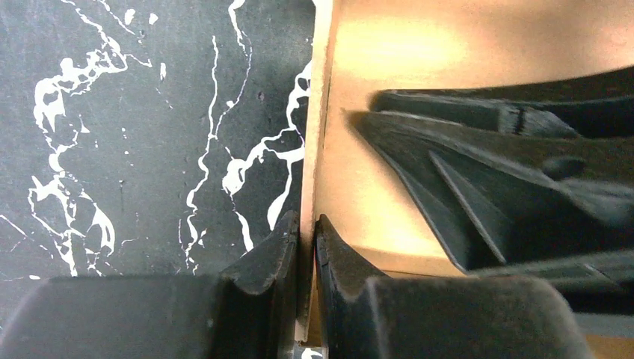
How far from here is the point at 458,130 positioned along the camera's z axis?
0.113 meters

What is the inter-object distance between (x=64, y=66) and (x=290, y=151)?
12.4 centimetres

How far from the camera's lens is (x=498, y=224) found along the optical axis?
11.3cm

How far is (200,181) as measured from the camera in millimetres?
176

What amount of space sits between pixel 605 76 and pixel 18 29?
0.250 metres

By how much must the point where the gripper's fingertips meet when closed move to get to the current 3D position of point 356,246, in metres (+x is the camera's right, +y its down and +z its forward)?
(0.027, 0.017, 0.025)

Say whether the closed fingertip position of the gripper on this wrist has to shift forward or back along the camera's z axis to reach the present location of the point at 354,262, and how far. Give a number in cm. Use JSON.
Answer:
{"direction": "back", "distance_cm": 5.9}

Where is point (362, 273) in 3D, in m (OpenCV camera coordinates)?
(0.013, 0.023, 0.083)

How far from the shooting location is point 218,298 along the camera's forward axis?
3.8 centimetres

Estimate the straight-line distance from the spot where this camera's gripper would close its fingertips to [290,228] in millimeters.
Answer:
26

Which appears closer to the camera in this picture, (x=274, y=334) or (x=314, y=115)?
(x=274, y=334)

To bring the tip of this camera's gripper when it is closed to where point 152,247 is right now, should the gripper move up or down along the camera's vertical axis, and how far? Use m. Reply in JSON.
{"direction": "down", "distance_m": 0.021}

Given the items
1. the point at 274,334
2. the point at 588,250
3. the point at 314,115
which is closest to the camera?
the point at 274,334

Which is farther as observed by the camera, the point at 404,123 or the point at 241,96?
the point at 241,96

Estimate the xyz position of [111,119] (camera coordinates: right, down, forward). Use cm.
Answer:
(-10.6, -3.4, 17.0)

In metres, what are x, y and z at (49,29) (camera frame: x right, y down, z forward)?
(-0.130, -0.076, 0.159)

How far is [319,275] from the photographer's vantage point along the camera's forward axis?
11.5 centimetres

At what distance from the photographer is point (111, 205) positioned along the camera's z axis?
185 millimetres

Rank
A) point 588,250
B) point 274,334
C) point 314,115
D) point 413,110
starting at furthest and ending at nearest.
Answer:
point 413,110 > point 314,115 > point 588,250 > point 274,334

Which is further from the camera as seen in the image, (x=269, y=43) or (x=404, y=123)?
(x=269, y=43)

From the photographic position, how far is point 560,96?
10.4cm

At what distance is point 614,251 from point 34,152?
255 millimetres

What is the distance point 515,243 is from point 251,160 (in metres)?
0.123

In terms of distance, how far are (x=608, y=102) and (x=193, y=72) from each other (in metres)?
0.163

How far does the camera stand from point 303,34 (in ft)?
0.494

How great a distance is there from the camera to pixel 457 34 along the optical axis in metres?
0.144

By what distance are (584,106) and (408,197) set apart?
82mm
